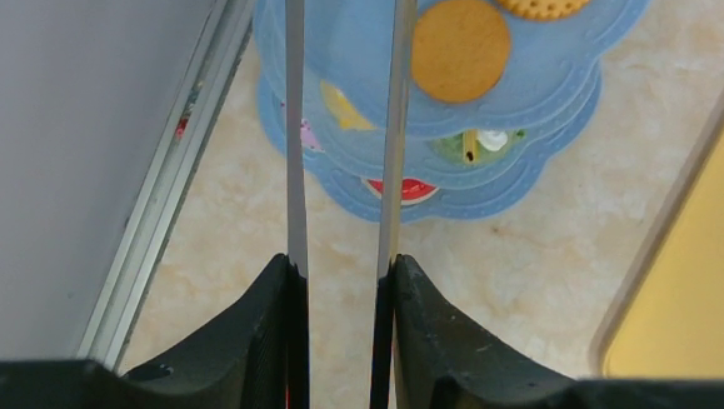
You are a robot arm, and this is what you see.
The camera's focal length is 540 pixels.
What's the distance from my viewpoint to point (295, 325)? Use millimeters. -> 132
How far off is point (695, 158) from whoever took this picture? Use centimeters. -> 41.0
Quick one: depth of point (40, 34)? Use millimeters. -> 303
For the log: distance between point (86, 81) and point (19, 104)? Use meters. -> 0.059
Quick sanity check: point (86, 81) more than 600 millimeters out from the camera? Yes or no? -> no
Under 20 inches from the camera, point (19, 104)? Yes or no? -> yes
